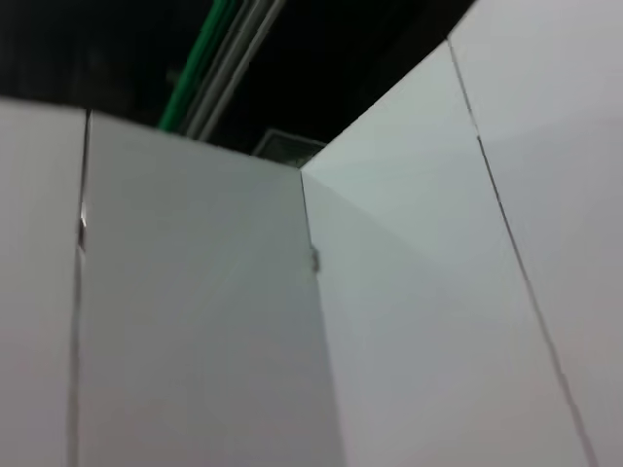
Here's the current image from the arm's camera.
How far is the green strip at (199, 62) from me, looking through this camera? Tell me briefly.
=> It's 244.9 cm away.
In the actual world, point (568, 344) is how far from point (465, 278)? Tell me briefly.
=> Around 16.0 cm, point to point.
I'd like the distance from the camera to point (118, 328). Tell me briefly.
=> Close to 81.5 cm.
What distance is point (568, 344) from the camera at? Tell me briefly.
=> Maybe 67.9 cm.
